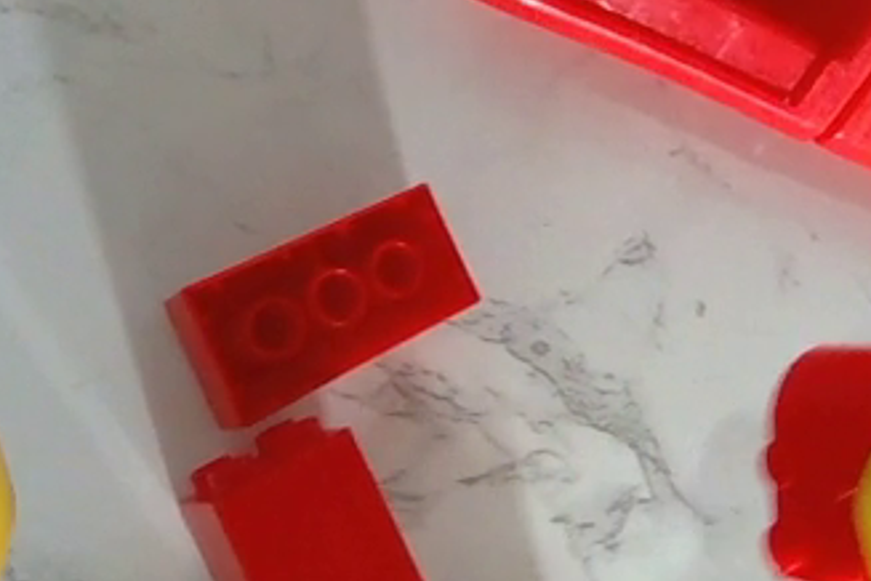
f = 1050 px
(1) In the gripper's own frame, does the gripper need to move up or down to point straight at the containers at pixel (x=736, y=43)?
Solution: down
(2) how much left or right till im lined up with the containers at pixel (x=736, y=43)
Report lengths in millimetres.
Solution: right 57 mm
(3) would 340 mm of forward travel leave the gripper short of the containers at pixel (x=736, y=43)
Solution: no
